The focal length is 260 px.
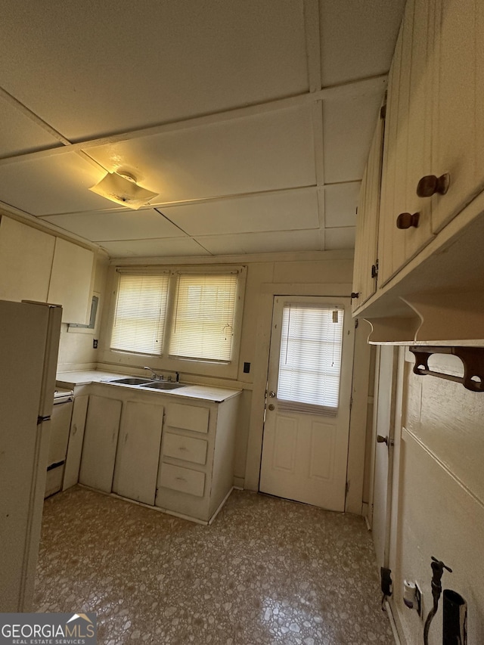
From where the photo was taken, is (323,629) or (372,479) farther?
(372,479)

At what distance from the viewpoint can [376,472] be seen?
2.00 meters

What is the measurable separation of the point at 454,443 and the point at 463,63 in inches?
41.1

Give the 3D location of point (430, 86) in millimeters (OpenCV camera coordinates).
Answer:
(384, -480, 525)

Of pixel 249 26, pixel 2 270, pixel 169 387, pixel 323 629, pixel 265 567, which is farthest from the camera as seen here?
pixel 169 387

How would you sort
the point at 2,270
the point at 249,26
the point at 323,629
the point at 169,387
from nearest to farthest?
the point at 249,26, the point at 323,629, the point at 2,270, the point at 169,387

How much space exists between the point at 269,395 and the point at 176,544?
4.56 ft

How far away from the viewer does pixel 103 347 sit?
3.41 meters

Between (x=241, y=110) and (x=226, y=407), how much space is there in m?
2.14

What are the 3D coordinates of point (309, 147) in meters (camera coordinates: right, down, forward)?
(0.33, -0.85, 1.25)

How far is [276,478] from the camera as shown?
2568 mm

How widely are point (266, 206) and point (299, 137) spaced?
671mm

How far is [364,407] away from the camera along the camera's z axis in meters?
2.38

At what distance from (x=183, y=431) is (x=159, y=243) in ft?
6.27

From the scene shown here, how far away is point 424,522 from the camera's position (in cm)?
109

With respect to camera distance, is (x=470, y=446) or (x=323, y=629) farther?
(x=323, y=629)

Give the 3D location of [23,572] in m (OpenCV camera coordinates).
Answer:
(-0.89, 1.03, 1.06)

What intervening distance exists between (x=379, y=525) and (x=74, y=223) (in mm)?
3532

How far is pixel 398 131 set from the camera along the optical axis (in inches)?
29.0

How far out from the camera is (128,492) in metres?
2.40

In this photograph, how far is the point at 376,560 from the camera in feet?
5.99

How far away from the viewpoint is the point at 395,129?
30.0 inches

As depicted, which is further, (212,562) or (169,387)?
(169,387)
